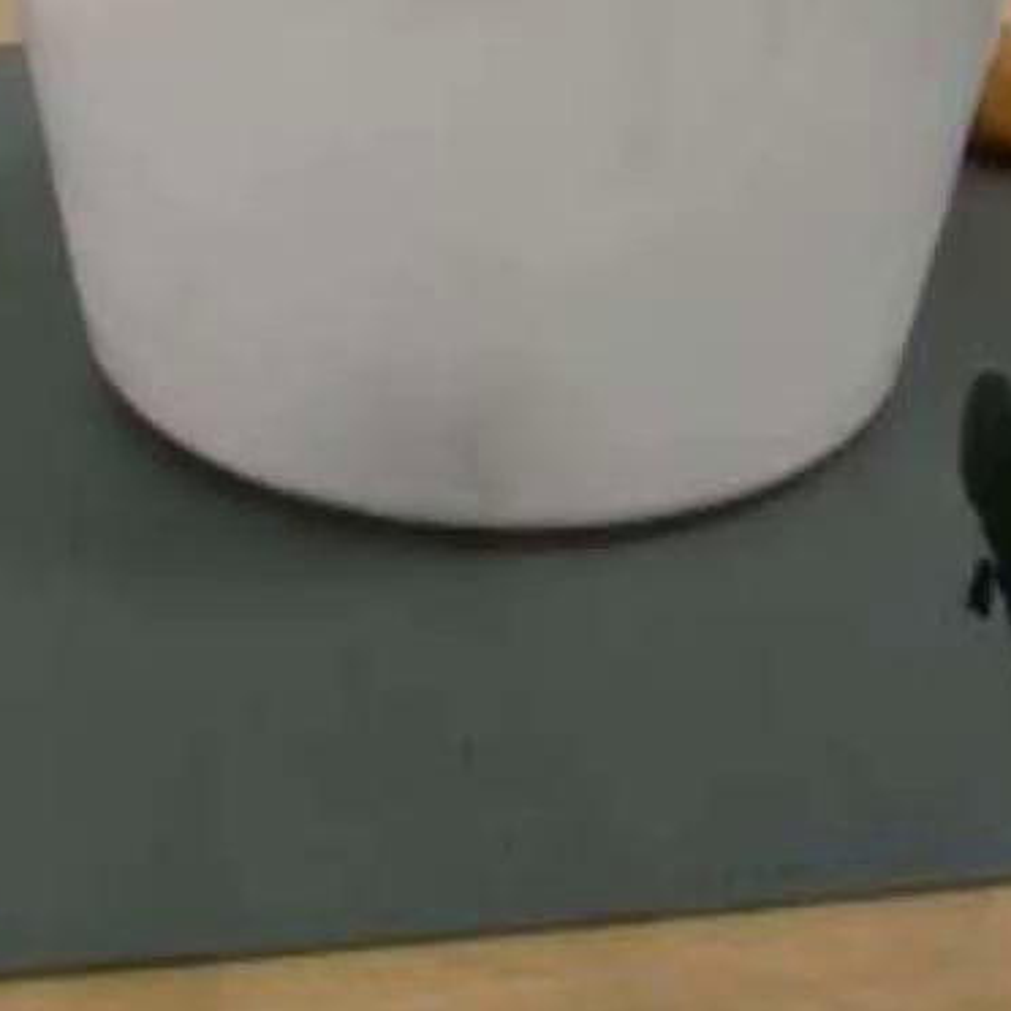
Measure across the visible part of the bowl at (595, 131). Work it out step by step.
Actual size ~ 17.5 cm
Edge pixels: (42, 131), (966, 131)
Apparent size = 966 - 42 = 924 px
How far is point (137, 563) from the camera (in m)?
0.25
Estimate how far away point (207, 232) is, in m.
0.23
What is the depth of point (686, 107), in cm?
21.0
